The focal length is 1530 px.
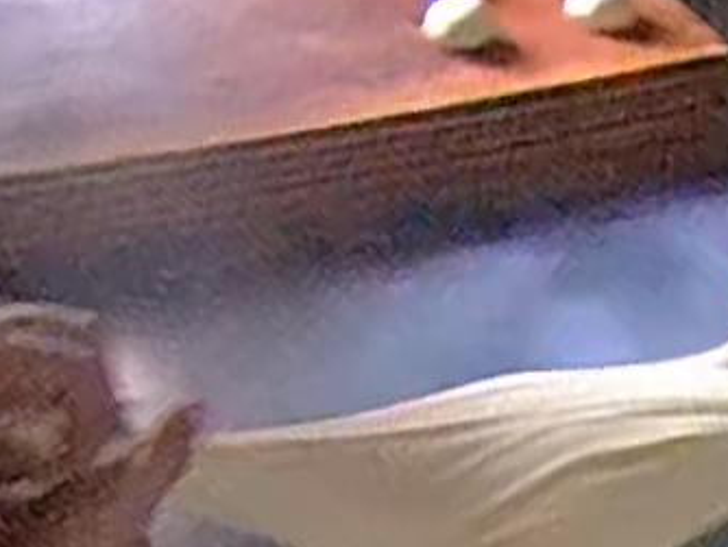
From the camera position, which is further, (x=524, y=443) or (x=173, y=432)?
(x=524, y=443)

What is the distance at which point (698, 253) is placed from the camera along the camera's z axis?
3.964 ft

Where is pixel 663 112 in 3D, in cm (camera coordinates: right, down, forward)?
(22.9, -12.3, 115.3)

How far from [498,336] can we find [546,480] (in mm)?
277

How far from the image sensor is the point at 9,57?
1074mm

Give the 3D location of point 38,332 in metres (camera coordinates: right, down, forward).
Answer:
(-0.140, 0.025, 0.668)

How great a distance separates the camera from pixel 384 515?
0.727 metres

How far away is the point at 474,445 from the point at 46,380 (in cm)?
21.9

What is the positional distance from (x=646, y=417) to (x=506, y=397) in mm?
78

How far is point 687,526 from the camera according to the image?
0.787 metres

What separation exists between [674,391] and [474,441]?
134mm

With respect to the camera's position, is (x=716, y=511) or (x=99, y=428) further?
(x=716, y=511)

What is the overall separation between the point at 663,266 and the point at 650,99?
0.432 ft

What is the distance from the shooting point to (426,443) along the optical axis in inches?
29.93

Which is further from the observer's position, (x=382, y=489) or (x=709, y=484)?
(x=709, y=484)

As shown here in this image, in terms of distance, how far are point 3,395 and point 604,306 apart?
540mm

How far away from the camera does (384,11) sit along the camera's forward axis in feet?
4.185

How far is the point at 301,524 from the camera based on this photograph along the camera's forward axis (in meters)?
0.713

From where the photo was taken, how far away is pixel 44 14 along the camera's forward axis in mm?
1116

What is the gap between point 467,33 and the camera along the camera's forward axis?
1.156 m

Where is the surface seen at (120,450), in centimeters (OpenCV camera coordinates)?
(-10.8, 7.8, 69.0)
